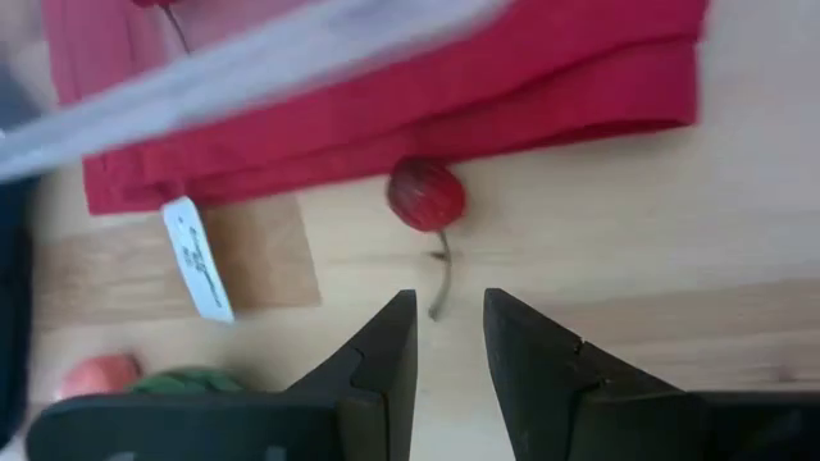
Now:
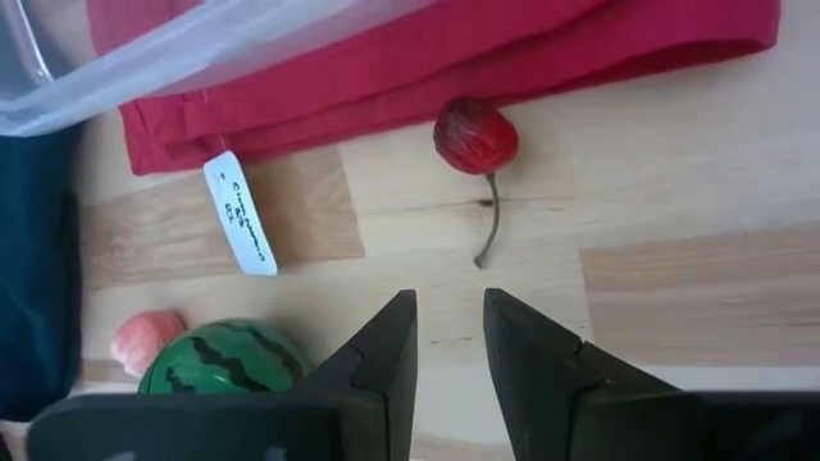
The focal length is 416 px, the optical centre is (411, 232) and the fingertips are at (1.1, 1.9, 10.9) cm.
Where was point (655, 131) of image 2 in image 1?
[594, 194]
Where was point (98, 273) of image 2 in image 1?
[49, 311]
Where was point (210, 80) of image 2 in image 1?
[175, 129]
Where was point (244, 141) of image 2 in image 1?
[202, 187]
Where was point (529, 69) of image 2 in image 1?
[475, 132]
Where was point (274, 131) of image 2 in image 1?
[233, 178]
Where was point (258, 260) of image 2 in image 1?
[214, 305]
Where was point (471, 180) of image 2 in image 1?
[422, 234]
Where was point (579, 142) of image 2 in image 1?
[523, 202]
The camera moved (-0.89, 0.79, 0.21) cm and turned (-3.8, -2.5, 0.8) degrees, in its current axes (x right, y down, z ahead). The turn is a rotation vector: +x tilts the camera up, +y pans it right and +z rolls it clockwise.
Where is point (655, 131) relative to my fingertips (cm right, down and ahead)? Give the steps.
In image 1: (594, 194)
Lens distortion: small
Without the rotation = (594, 194) rotated by (3.8, 2.5, -0.8) degrees = (617, 162)
Disparity in x = 617 − 655 = -38 px
Pixels from centre = 617 − 411 = 206 px
Depth = (focal length × move right − pixels from centre × move ahead) ÷ disparity = (416 × (-0.89) − 206 × 0.21) ÷ (-38) = (-370.24 − 43.26) ÷ (-38) = -413.5 ÷ (-38) = 10.9 cm
Right of the camera = (x − centre x) × depth ÷ focal length = (655 − 411) × 10.9 ÷ 416 = 6.4 cm
Down from the camera = (y − centre y) × depth ÷ focal length = (131 − 232) × 10.9 ÷ 416 = -2.6 cm
From the fingertips = (right, down, depth) − fingertips = (6.4, -2.6, 10.9) − (1.1, 1.9, 10.9) = (5.3, -4.5, 0.0) cm
Between the fingers? no
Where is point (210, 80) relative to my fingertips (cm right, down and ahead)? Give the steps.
In image 1: (175, 129)
Lens distortion: small
Without the rotation = (175, 129) rotated by (3.8, 2.5, -0.8) degrees = (193, 105)
Disparity in y = 105 − 80 = 25 px
Pixels from centre = 105 − 232 = -127 px
Depth = (focal length × move down − pixels from centre × move ahead) ÷ disparity = (416 × 0.79 − (-127) × 0.21) ÷ 25 = (328.64 − (-26.67)) ÷ 25 = 355.31 ÷ 25 = 14.2 cm
Right of the camera = (x − centre x) × depth ÷ focal length = (210 − 411) × 14.2 ÷ 416 = -6.9 cm
Down from the camera = (y − centre y) × depth ÷ focal length = (80 − 232) × 14.2 ÷ 416 = -5.2 cm
From the fingertips = (right, down, depth) − fingertips = (-6.9, -5.2, 14.2) − (1.1, 1.9, 10.9) = (-8.0, -7.1, 3.3) cm
Between the fingers? no
